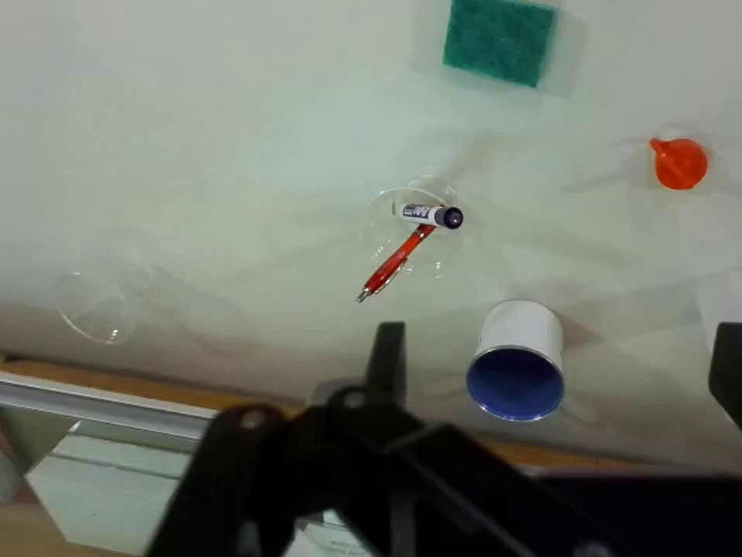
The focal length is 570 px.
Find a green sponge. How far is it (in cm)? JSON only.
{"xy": [498, 33], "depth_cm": 46.5}
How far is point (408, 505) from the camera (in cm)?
9.5
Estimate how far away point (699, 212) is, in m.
0.52
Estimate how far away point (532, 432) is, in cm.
70.3
